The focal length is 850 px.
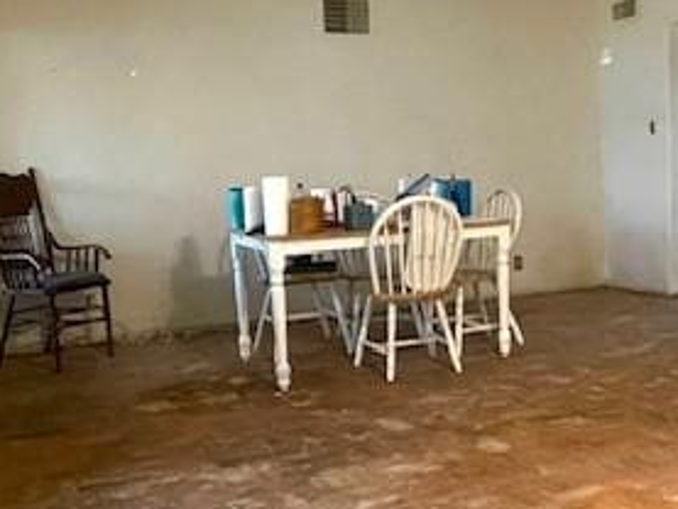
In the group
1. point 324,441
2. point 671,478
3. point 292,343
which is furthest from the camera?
point 292,343

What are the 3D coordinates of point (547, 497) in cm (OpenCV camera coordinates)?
(61, 71, 240)

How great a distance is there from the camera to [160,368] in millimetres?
4538

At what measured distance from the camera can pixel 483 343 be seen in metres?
4.72

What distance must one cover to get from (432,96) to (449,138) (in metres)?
0.33

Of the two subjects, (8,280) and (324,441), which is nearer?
(324,441)

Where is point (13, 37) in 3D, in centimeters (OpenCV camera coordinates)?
(-186, -126, 522)

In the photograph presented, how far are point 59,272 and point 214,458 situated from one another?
7.73ft

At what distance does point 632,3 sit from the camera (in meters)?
6.11

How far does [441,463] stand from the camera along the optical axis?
2.76m

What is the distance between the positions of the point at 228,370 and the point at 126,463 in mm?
1384

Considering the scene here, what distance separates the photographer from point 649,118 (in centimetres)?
606

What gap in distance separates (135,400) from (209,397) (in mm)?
322

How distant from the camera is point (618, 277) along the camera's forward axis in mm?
6555

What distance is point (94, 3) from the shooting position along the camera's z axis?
535cm

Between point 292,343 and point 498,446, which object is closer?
point 498,446

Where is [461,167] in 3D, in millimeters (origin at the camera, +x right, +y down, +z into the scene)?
(926, -647, 6223)

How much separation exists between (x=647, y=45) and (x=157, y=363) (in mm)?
4086

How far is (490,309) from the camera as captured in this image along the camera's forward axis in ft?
18.8

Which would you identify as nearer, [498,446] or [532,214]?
[498,446]

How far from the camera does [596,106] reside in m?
6.59

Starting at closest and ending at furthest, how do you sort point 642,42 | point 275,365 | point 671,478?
point 671,478
point 275,365
point 642,42

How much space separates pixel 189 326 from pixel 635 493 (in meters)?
3.75
